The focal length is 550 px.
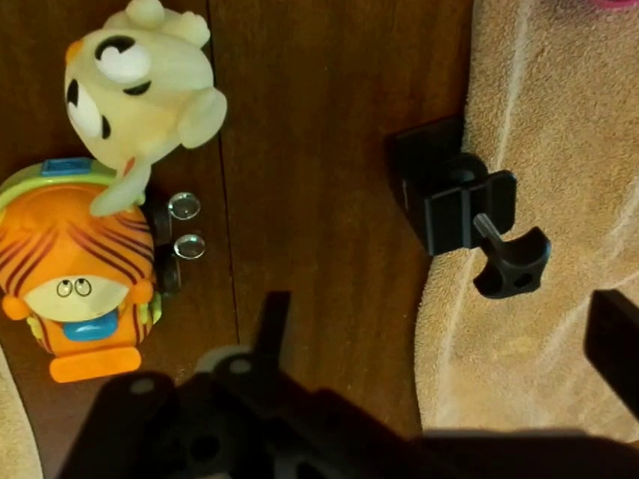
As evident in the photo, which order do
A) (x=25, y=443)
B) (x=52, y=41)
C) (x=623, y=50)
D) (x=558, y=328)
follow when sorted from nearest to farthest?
(x=52, y=41), (x=623, y=50), (x=25, y=443), (x=558, y=328)

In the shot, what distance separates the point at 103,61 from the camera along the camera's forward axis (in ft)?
0.64

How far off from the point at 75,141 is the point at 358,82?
0.516 ft

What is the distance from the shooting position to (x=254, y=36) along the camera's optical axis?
0.28 m

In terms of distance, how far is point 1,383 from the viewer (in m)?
0.39

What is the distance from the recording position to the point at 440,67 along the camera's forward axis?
0.32 m

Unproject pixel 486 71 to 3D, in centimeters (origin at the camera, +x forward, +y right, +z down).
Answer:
(31.1, 9.6, -9.6)

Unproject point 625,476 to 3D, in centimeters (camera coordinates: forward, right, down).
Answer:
(8.4, 4.7, 3.7)

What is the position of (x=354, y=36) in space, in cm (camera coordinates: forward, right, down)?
(29.7, 1.9, -11.0)

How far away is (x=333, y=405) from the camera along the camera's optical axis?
9.5cm

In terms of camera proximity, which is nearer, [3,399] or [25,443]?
[3,399]

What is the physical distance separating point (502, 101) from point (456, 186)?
70mm

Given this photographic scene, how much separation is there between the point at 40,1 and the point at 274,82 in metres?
0.11

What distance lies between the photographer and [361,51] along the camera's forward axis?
30.3 centimetres

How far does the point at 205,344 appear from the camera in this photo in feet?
1.39

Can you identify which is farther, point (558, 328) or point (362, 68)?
point (558, 328)

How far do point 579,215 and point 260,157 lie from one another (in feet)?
0.86

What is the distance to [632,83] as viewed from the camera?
35.9cm

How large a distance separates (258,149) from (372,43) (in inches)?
3.51

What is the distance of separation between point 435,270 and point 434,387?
16.0 cm

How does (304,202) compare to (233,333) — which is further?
(233,333)

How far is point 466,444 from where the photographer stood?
9.5 cm

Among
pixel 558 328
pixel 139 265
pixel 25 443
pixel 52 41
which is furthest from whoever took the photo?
pixel 558 328
